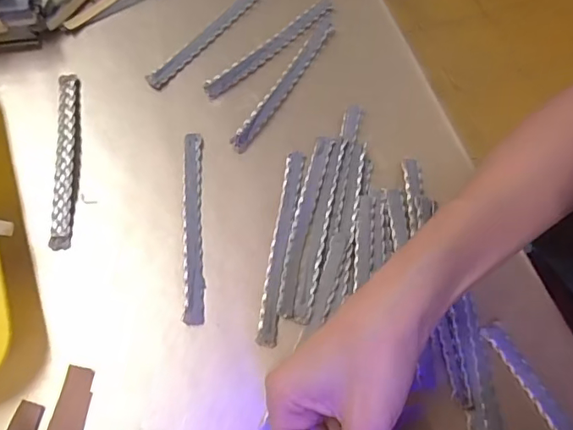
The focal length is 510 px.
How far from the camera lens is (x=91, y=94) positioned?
383 mm

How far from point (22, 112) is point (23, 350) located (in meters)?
0.176

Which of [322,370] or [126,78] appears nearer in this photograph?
[322,370]

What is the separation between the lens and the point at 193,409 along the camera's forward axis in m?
0.319

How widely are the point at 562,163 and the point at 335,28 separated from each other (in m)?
0.212

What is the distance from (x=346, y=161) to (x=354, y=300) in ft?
0.465

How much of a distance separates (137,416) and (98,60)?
0.872 feet

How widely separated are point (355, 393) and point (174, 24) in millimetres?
321

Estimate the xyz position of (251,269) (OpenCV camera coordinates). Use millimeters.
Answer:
(-24, 38, 355)

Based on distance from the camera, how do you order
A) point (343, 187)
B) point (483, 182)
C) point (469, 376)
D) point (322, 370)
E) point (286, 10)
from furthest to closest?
point (286, 10) > point (343, 187) > point (469, 376) > point (483, 182) > point (322, 370)

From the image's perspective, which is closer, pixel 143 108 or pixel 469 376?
pixel 469 376

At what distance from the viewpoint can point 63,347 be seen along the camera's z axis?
321 mm

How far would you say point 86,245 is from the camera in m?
0.345

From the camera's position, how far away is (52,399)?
12.14 inches

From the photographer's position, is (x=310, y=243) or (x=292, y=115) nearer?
(x=310, y=243)

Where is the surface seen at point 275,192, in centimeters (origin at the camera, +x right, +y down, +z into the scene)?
(-0.8, -1.7, 37.6)

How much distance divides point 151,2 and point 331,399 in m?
0.339

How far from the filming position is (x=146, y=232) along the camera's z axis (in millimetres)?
352

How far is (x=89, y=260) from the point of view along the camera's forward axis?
34.3 cm

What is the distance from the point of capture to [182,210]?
1.184 feet

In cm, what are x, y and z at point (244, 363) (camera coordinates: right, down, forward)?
(-2.8, 9.7, 33.1)

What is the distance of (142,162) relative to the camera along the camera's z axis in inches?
14.56

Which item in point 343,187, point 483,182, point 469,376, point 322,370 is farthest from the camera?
point 343,187
